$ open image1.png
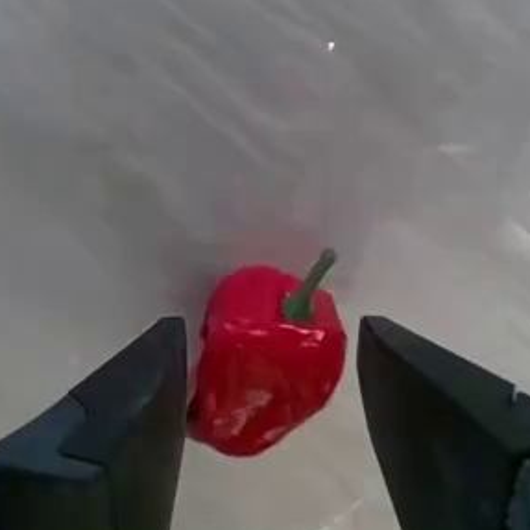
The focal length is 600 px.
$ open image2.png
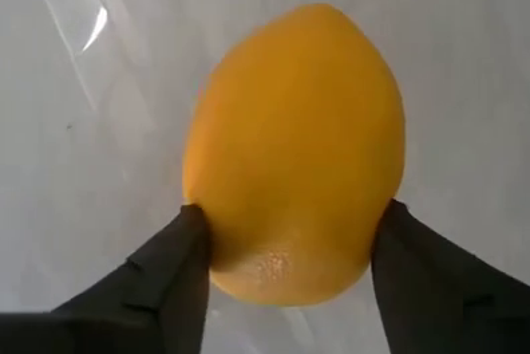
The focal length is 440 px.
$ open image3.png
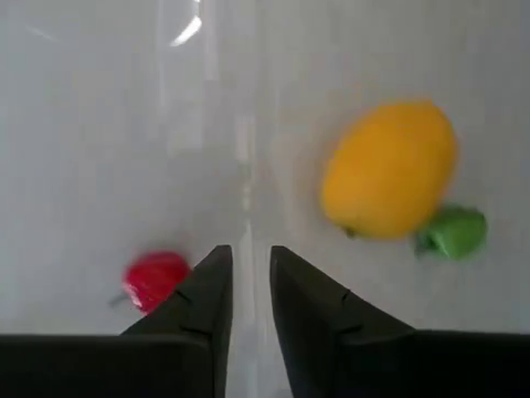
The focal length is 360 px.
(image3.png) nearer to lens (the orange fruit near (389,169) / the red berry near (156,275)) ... the orange fruit
